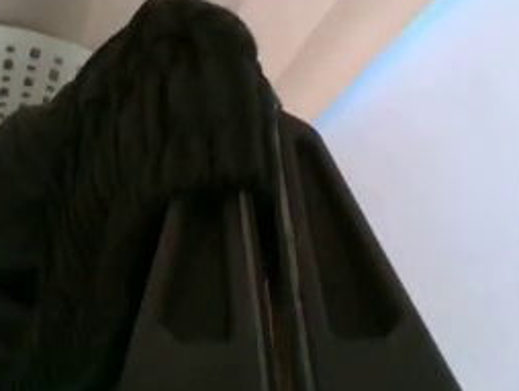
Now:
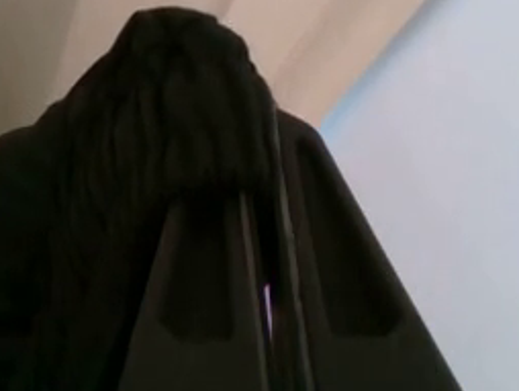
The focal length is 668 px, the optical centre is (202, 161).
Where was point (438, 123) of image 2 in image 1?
out of view
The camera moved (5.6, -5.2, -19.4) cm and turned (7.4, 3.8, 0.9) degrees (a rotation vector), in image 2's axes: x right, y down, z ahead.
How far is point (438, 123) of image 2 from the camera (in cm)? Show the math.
Match in image 1: out of view, so can't triangulate
Depth by eye: about 82.2 cm
